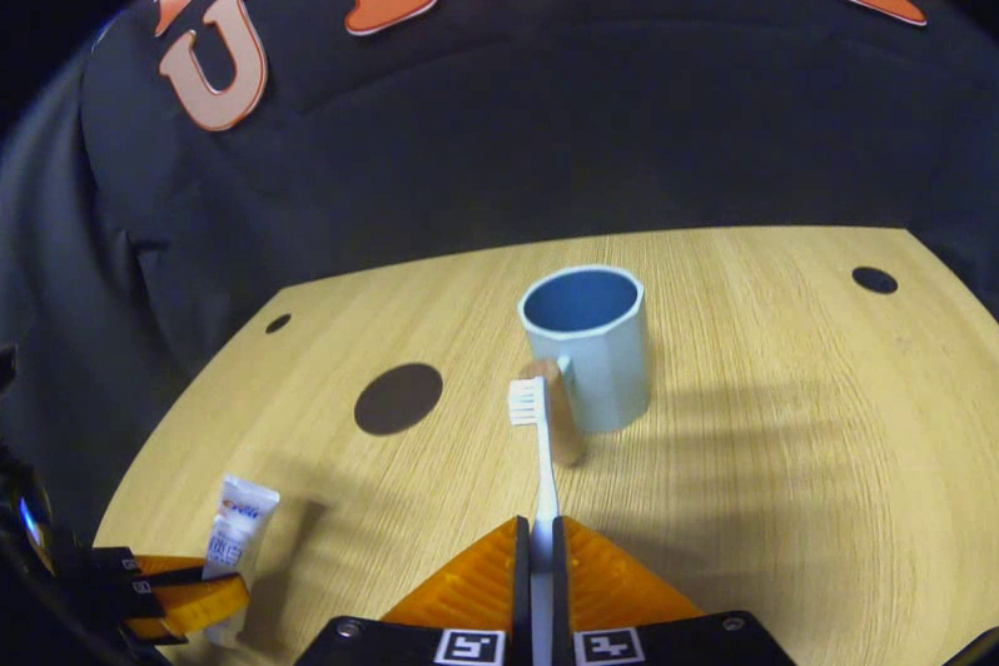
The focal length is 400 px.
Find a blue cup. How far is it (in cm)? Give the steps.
Location: (592, 353)
Edges: (533, 354), (647, 345)
Size in pixels = √((647 - 533)² + (354 - 345)²) = 114 px
Real size ≈ 7.1 cm
Depth = focal length · real size / size in pixels = 400 · 7.1 / 114 = 24.9 cm
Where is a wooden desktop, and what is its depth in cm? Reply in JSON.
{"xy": [793, 491], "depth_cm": 19.5}
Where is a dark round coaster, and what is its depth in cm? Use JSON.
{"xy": [397, 398], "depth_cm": 35.9}
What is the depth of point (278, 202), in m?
0.524
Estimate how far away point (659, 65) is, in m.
0.286
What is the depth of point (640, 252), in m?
0.464
